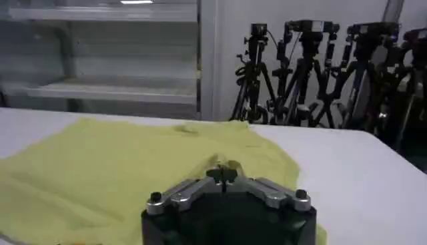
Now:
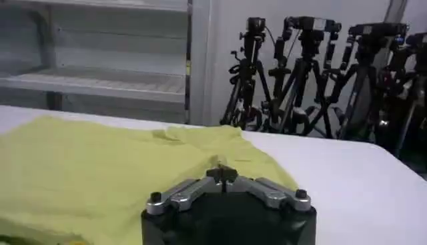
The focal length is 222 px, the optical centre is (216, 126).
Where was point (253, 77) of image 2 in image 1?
[258, 78]
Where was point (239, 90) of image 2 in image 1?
[245, 90]
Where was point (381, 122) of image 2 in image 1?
[380, 115]
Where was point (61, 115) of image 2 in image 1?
[95, 117]
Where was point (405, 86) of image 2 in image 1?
[404, 80]
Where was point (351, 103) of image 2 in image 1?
[352, 98]
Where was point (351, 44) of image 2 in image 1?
[350, 43]
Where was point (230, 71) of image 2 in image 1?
[236, 73]
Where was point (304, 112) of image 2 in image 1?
[307, 109]
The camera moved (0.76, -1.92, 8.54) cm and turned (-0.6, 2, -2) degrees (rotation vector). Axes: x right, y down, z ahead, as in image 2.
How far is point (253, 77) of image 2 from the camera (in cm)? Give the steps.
In image 1: (258, 78)
Lens distortion: small
With the camera's turn undone = (258, 78) rotated by (0.6, -2, 2) degrees = (252, 77)
Parallax in x = 252 − 253 = -1 px, too small to triangulate
Depth by eye ≈ 92.9 cm
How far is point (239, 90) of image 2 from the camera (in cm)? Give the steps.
In image 1: (245, 90)
Lens distortion: small
With the camera's turn undone = (245, 90) rotated by (0.6, -2, 2) degrees = (238, 89)
Parallax in x = 238 − 239 = -1 px, too small to triangulate
Depth by eye ≈ 102.3 cm
